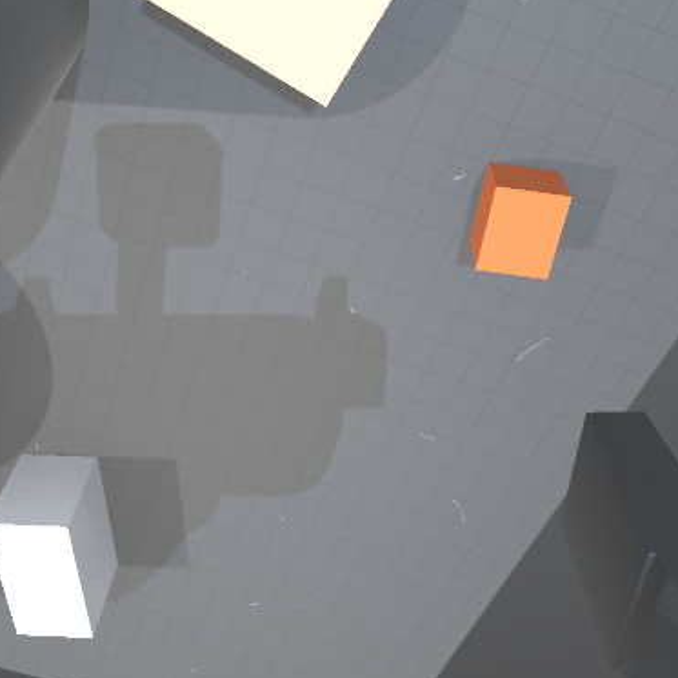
1. Would you say the spot at 382,275 or the spot at 88,49 is farther from the camera?
the spot at 382,275
2. How far is the spot at 59,389 from where the picture was taken? No need to be exact.
323 mm
3. distance camera the spot at 42,275
No need to be exact.
295 mm
4. i need the depth for the spot at 31,37
No need to be exact.
184 mm
5. How far does the spot at 295,51 lie from the point of view of this shot? No need to be exact.
224 mm
6. How far would I have to move to get from the spot at 88,49 to the spot at 382,275 in a straight line? No need to be exact.
119 mm
